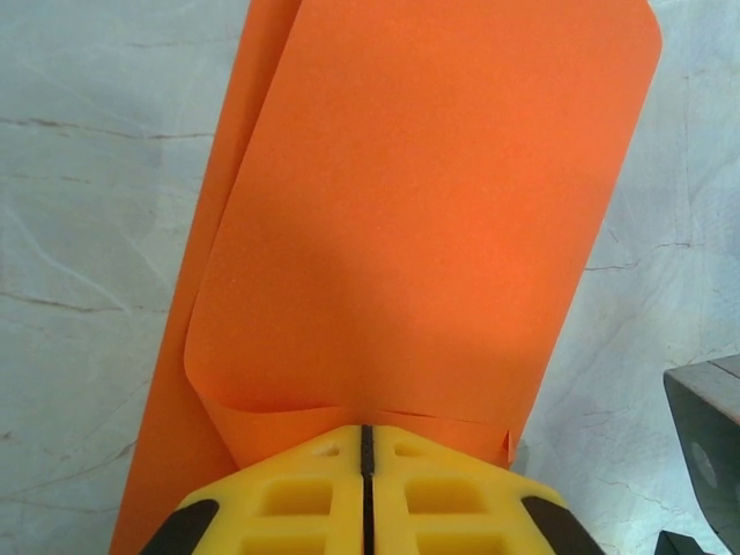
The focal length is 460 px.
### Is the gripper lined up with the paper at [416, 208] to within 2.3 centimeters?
nope

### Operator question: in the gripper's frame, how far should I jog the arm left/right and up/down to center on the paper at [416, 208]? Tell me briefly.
Go 1.0 centimeters right and 4.5 centimeters up.

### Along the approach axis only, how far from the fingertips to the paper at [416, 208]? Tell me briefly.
Roughly 1.9 centimeters ahead of the tips.

